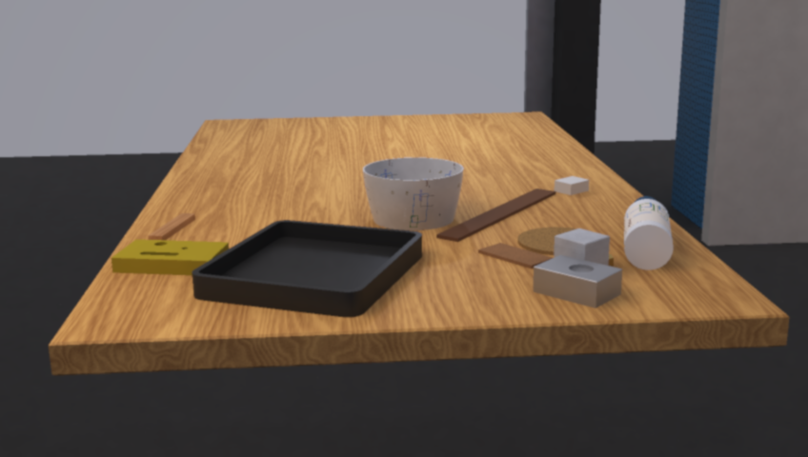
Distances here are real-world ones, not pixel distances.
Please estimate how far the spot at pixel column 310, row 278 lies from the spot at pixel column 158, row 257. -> 157 mm.
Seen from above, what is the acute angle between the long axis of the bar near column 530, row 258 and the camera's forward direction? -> 43 deg.
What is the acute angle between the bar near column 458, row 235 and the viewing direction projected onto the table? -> 34 deg.
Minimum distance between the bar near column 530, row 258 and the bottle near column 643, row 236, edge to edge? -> 71 mm.
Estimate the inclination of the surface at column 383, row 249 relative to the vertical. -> 88 deg.
